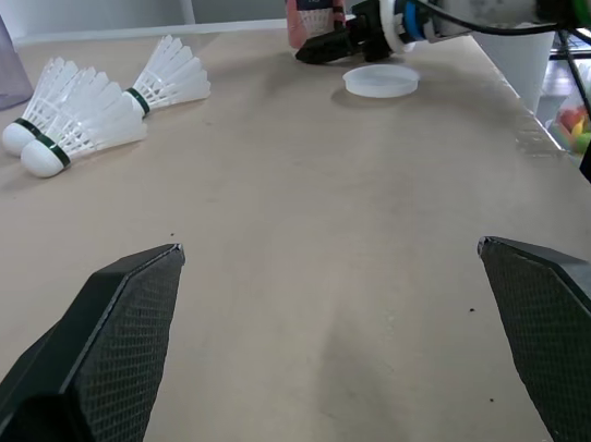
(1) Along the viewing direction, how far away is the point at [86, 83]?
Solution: approx. 12.2 in
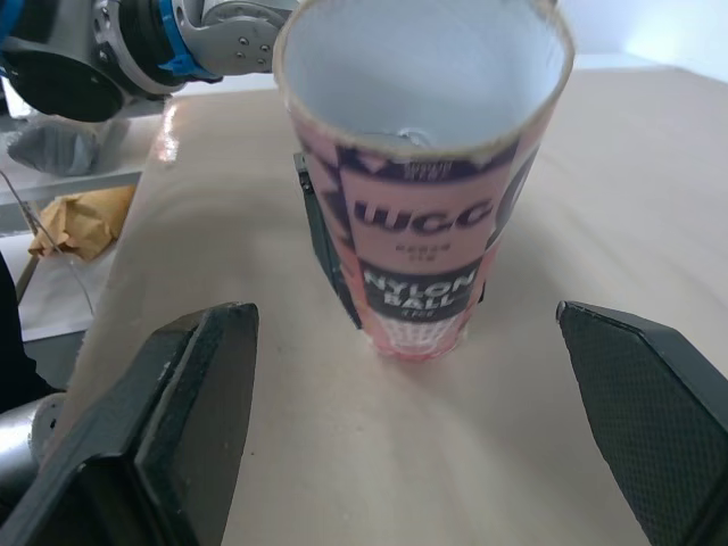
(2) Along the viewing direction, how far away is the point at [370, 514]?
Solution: approx. 6.0 in
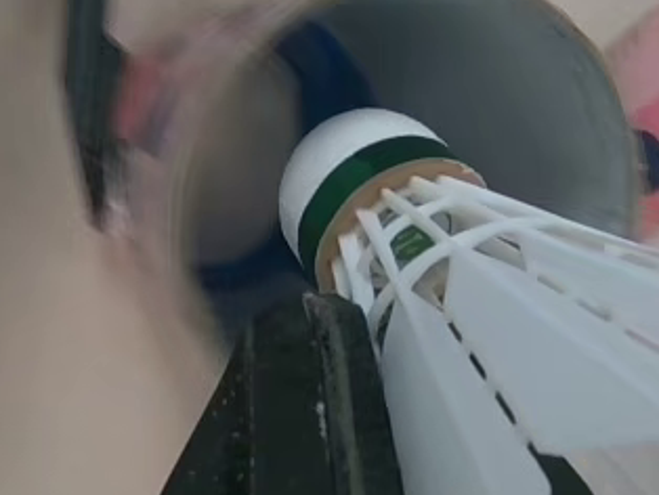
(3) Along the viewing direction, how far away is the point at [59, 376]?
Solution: approx. 8.0 in
